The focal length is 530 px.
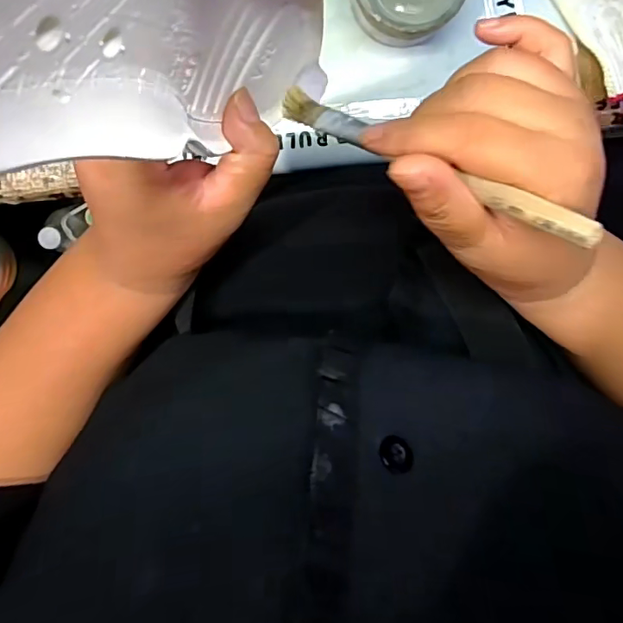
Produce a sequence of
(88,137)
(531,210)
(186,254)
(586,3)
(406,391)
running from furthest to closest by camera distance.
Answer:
(586,3) → (186,254) → (406,391) → (531,210) → (88,137)

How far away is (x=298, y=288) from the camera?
12.73 inches

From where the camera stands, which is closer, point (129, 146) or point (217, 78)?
point (129, 146)

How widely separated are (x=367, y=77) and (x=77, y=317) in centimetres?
28.7

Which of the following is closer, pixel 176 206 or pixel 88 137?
pixel 88 137

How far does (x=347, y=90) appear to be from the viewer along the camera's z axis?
1.347 ft

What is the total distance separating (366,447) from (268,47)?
6.47 inches

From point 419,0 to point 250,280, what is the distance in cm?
24.9

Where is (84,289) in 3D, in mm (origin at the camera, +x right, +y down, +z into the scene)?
(-109, -13, 262)

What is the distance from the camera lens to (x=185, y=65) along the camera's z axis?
0.158m

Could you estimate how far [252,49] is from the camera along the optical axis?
0.204 m

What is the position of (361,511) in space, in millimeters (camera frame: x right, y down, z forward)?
(17, 62, 192)

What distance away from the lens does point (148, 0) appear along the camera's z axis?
0.366 ft

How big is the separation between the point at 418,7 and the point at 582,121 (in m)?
0.230

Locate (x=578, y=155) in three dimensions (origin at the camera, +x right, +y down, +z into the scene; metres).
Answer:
(0.097, -0.057, 0.184)

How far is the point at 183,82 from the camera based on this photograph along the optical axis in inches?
6.40

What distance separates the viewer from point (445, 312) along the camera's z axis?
268 mm

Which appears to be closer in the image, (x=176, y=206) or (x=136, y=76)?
(x=136, y=76)

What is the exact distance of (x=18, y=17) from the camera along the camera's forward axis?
0.083 m

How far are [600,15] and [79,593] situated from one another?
49.1 cm

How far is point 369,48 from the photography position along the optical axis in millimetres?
399

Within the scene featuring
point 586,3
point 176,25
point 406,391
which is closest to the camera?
point 176,25

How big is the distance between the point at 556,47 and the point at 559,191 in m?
0.075
